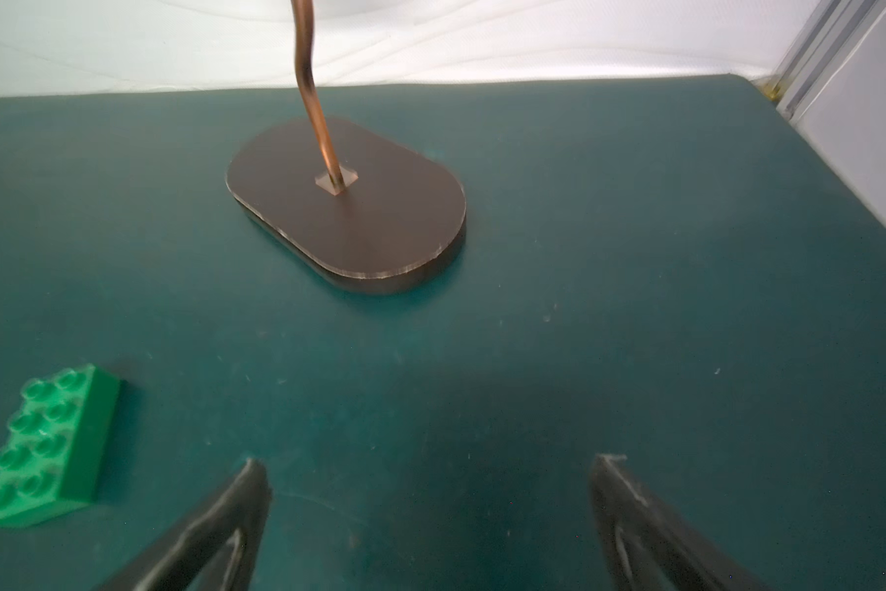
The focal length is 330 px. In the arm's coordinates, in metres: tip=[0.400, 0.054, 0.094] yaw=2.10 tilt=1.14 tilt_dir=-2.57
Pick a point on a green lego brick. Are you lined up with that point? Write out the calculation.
Green lego brick: pixel (47, 463)
Spot straight below the gripper: (430, 519)
Error right in the image ≈ -0.196 m
Error up in the image ≈ 0.020 m
Image right, in the arm's axes = (cos(yaw), sin(yaw)) = (cos(2.10), sin(2.10)) = (-0.505, 0.863)
Image up, in the arm's axes = (-sin(yaw), cos(yaw)) = (-0.863, -0.505)
Move = error right × image right + error up × image up = -0.196 × (-0.505, 0.863) + 0.020 × (-0.863, -0.505) = (0.082, -0.179) m
Target = tip + move = (0.400, 0.054) + (0.082, -0.179) = (0.482, -0.125) m
Distance to move = √(0.082² + (-0.179)²) = 0.197 m
Lined up (within 0.02 m)? 0.197 ≥ 0.02, so no
